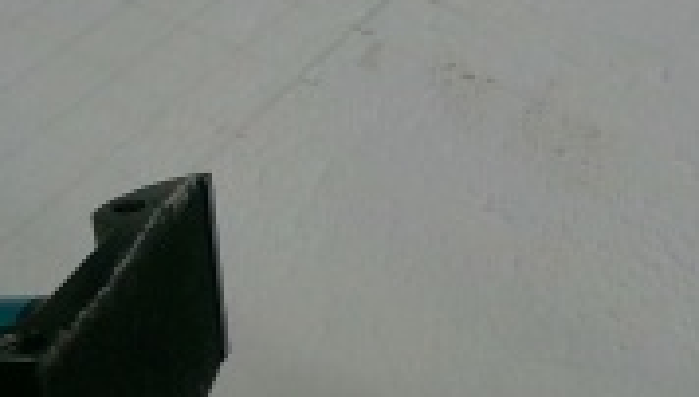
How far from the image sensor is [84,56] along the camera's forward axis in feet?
0.742

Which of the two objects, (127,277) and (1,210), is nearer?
(127,277)

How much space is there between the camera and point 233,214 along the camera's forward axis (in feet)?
0.614

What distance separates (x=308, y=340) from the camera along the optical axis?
16.5 centimetres

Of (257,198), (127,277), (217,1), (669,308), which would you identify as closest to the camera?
(127,277)

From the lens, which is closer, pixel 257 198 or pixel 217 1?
pixel 257 198

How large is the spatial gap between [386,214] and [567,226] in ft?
0.127

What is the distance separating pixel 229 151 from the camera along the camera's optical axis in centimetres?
20.0

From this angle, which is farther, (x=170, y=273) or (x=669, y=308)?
(x=669, y=308)

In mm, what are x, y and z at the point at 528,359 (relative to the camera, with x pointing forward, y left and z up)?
(159, -34, -30)

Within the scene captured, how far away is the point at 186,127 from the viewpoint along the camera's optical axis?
206mm

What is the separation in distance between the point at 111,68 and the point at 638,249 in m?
0.137

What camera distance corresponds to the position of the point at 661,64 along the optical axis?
0.695 ft

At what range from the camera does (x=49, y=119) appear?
21.1 cm

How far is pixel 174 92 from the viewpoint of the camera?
21.5 centimetres

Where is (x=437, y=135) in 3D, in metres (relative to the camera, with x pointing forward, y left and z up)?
(0.199, -0.021, 0.015)

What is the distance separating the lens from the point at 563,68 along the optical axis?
0.213 metres

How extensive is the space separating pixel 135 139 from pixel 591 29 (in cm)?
12.0

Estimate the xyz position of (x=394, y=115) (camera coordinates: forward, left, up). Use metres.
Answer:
(0.205, -0.011, 0.020)

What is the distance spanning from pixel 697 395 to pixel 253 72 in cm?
12.9

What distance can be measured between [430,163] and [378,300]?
0.039 metres

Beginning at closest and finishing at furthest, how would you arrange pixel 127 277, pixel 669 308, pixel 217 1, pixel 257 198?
pixel 127 277 → pixel 669 308 → pixel 257 198 → pixel 217 1
